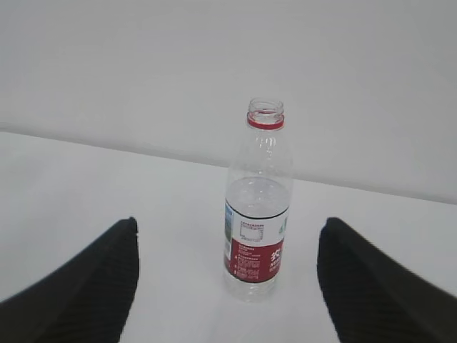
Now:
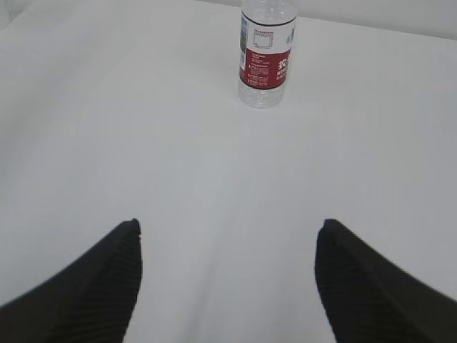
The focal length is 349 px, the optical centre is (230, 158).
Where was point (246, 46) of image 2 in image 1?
[232, 236]
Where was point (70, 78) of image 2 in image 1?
[19, 264]
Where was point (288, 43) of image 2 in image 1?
[281, 233]
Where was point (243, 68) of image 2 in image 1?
[228, 257]
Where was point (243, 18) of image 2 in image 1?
[227, 207]
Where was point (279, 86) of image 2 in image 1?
[272, 277]
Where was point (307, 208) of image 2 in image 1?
out of view
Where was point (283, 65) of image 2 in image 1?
[276, 255]
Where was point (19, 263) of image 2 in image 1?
out of view
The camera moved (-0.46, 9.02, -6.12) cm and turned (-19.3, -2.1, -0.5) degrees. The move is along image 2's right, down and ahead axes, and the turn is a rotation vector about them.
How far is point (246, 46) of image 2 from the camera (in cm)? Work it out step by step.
Same point in image 1: (232, 236)
Lens distortion: small
Corrected for the turn = (232, 236) rotated by (19.3, 2.1, 0.5) degrees = (245, 117)
Disparity in y = 117 − 46 = 71 px
Pixels from centre = 117 − 158 = -41 px
Depth = (focal length × move down − pixels from centre × move ahead) ÷ disparity = (349 × 9.02 − (-41) × (-6.12)) ÷ 71 = (3147.98 − 250.92) ÷ 71 = 2897.06 ÷ 71 = 40.8 cm
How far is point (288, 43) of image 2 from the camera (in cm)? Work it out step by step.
Same point in image 1: (281, 233)
Lens distortion: small
Corrected for the turn = (281, 233) rotated by (19.3, 2.1, 0.5) degrees = (293, 115)
Disparity in y = 115 − 43 = 72 px
Pixels from centre = 115 − 158 = -43 px
Depth = (focal length × move down − pixels from centre × move ahead) ÷ disparity = (349 × 9.02 − (-43) × (-6.12)) ÷ 72 = (3147.98 − 263.16) ÷ 72 = 2884.82 ÷ 72 = 40.1 cm
